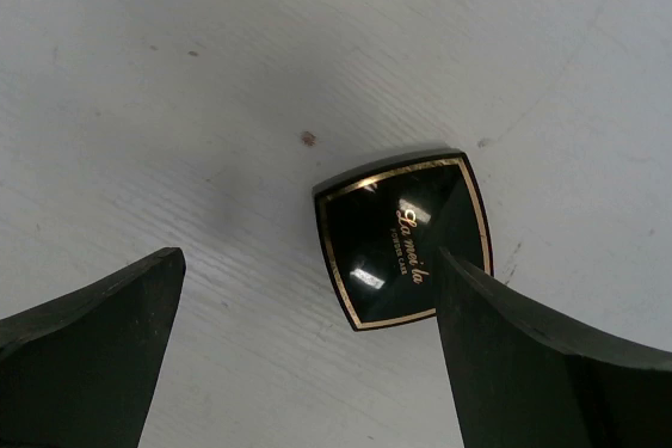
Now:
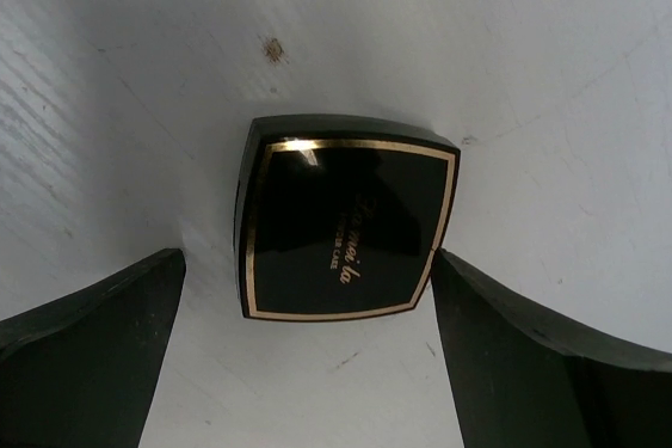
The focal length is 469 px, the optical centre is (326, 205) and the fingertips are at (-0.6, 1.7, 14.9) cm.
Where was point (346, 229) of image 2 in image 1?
[400, 240]
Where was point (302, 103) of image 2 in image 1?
[341, 164]
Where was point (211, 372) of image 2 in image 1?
[355, 389]
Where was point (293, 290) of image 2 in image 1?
[381, 299]
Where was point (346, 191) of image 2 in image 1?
[389, 212]
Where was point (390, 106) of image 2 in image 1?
[406, 143]
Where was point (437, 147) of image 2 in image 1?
[445, 157]
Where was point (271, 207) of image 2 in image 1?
[339, 240]
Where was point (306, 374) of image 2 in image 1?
[433, 377]
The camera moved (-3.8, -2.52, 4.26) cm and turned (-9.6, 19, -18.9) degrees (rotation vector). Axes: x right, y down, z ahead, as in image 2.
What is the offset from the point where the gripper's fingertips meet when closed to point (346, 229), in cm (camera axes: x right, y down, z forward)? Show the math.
In image 1: (400, 240)
Lens distortion: small
Without the rotation = (400, 240) rotated by (9.6, -19, 18.9) degrees = (243, 158)
Disparity in x = 243 - 346 = -103 px
Pixels from centre = 243 - 326 = -83 px
Depth = (focal length × move right - pixels from centre × move ahead) / disparity = (469 × (-3.8) - (-83) × 4.26) / (-103) = (-1782.2 - (-353.58)) / (-103) = -1428.62 / (-103) = 13.9 cm
Right of the camera = (x - centre x) × depth / focal length = (346 - 326) × 13.9 / 469 = 0.6 cm
Down from the camera = (y - centre y) × depth / focal length = (229 - 205) × 13.9 / 469 = 0.7 cm
Offset = (right, down, depth) - fingertips = (0.6, 0.7, 13.9) - (-0.6, 1.7, 14.9) = (1.2, -1.0, -1.0) cm
Between the fingers? maybe
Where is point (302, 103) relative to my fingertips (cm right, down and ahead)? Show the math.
In image 1: (341, 164)
Lens distortion: small
Without the rotation = (341, 164) rotated by (9.6, -19, 18.9) degrees = (209, 61)
Disparity in x = 209 - 302 = -93 px
Pixels from centre = 209 - 326 = -117 px
Depth = (focal length × move right - pixels from centre × move ahead) / disparity = (469 × (-3.8) - (-117) × 4.26) / (-93) = (-1782.2 - (-498.42)) / (-93) = -1283.78 / (-93) = 13.8 cm
Right of the camera = (x - centre x) × depth / focal length = (302 - 326) × 13.8 / 469 = -0.7 cm
Down from the camera = (y - centre y) × depth / focal length = (103 - 205) × 13.8 / 469 = -3.0 cm
Offset = (right, down, depth) - fingertips = (-0.7, -3.0, 13.8) - (-0.6, 1.7, 14.9) = (-0.1, -4.7, -1.1) cm
Between the fingers? no
